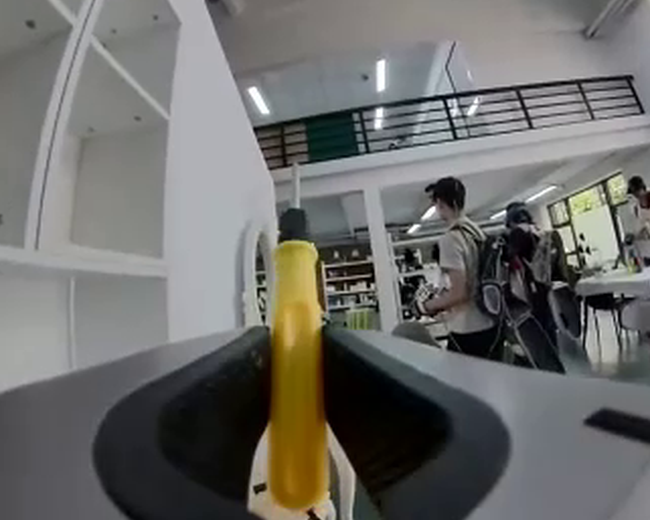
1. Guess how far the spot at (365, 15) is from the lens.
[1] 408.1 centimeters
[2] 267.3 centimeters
1
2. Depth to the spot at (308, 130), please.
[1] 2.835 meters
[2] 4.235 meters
2
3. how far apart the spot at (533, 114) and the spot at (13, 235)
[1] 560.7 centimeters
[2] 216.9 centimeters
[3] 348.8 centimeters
1
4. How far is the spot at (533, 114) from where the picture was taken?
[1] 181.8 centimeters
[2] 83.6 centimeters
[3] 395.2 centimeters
3
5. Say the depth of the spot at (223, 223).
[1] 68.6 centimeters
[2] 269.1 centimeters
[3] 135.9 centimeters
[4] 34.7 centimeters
3
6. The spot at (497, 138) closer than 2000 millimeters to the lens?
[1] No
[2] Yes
1
